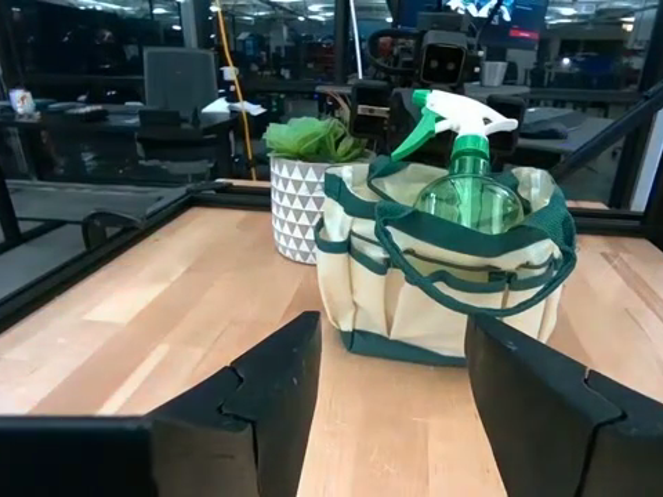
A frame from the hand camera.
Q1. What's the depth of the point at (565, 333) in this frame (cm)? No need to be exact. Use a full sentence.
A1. The z-distance from the camera to the point at (565, 333) is 41 centimetres.

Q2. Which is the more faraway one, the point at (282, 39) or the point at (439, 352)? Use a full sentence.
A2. Comparing how far the point at (282, 39) and the point at (439, 352) are from the camera, the farther is the point at (282, 39).

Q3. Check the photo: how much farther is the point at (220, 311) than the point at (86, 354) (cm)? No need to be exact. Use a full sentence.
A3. Taking the point at (86, 354) as the reference, the point at (220, 311) is farther away by 6 centimetres.

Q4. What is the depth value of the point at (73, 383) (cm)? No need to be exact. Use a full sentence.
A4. The point at (73, 383) lies at roughly 35 centimetres from the camera.

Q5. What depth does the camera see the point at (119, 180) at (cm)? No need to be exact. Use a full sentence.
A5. The distance from the camera to the point at (119, 180) comes out to 357 centimetres.

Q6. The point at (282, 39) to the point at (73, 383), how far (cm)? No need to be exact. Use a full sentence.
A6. The point at (73, 383) lies at a distance from the point at (282, 39) of about 332 centimetres.

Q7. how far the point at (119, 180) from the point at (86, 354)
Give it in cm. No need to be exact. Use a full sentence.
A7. In the real scene, the point at (119, 180) and the point at (86, 354) are separated by 356 centimetres, point to point.

